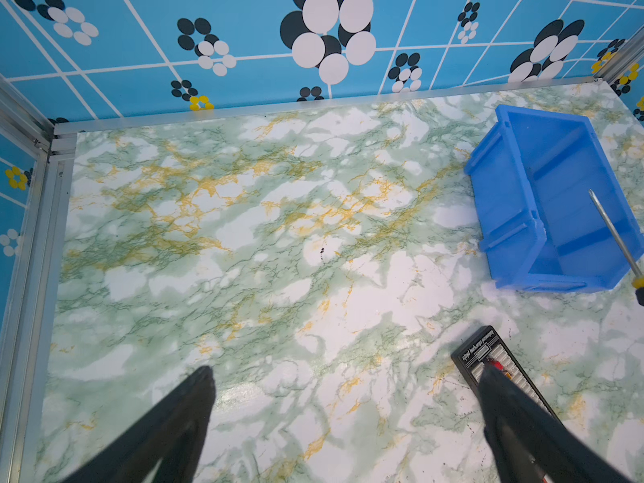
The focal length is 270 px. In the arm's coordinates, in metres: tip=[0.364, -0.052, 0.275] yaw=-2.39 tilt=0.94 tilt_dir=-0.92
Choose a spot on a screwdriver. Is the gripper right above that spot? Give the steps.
Screwdriver: pixel (640, 282)
Where the gripper would land: (310, 375)
Offset right in the picture: about 0.319 m
Offset up in the picture: about 0.073 m
Picture right, in the arm's axes = (cos(yaw), sin(yaw)) = (cos(-2.39), sin(-2.39)) = (-0.731, -0.683)
Picture up, in the arm's axes = (-sin(yaw), cos(yaw)) = (0.683, -0.731)
Move = offset right * picture right + offset up * picture up = 0.319 * (-0.731, -0.683) + 0.073 * (0.683, -0.731) = (-0.183, -0.271) m
New position = tip + move = (0.364, -0.052) + (-0.183, -0.271) = (0.181, -0.323) m
Length of the move = sqrt((-0.183)^2 + (-0.271)^2) = 0.327 m
Lined up (within 0.02 m)? 0.327 >= 0.02, so no
